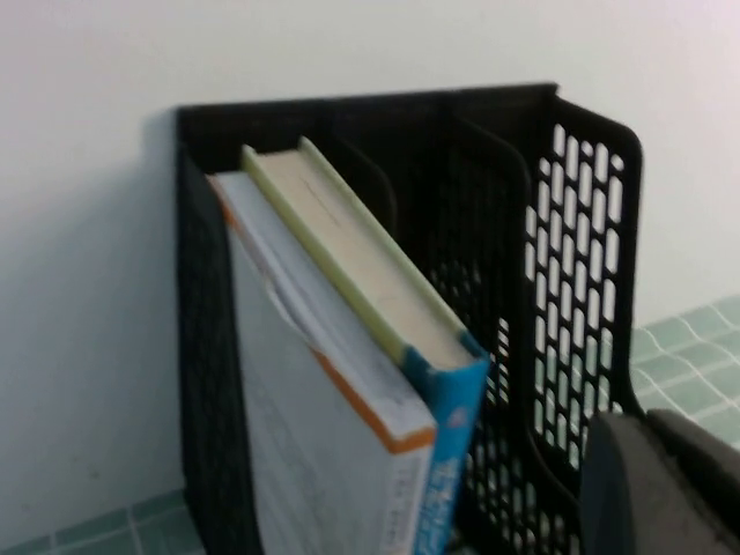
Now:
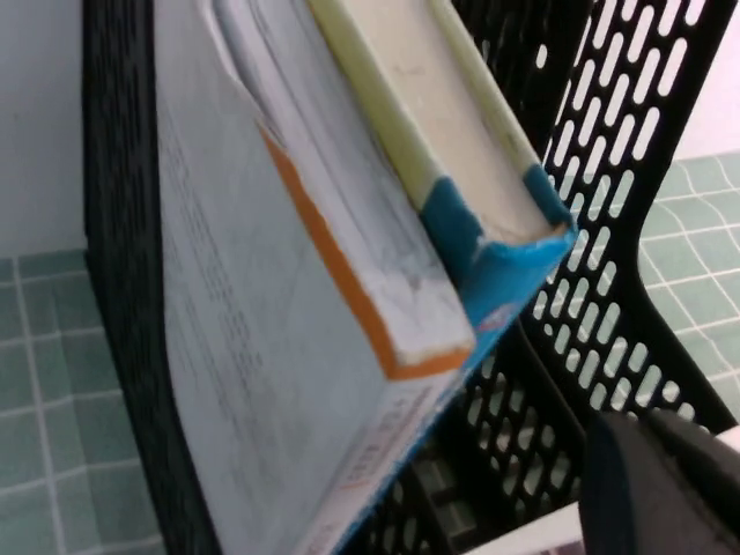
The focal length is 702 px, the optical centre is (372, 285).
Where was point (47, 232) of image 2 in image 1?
[153, 478]
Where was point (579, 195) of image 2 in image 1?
[576, 356]
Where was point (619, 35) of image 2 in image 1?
[568, 237]
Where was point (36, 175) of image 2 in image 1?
[143, 429]
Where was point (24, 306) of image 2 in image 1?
[139, 544]
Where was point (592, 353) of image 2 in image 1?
hidden
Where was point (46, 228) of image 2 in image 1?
[152, 474]
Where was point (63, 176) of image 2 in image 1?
[163, 427]
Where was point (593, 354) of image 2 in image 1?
hidden
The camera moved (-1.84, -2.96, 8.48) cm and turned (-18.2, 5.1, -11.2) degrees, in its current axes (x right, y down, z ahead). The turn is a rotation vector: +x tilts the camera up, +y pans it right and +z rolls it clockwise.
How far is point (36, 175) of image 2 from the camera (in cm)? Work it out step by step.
In image 1: (143, 429)
Lens distortion: small
Without the rotation = (143, 429) rotated by (18.2, -5.1, 11.2) degrees = (70, 151)
Disparity in x = 70 - 36 = 34 px
Pixels from centre = 70 - 372 = -302 px
Depth = (focal length * move right - pixels from centre * move ahead) / disparity = (702 * (-1.84) - (-302) * 8.48) / 34 = (-1291.68 - (-2560.96)) / 34 = 1269.28 / 34 = 37.3 cm
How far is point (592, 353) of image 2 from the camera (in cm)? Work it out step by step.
In image 1: hidden, so can't triangulate
Estimated depth: about 41.2 cm
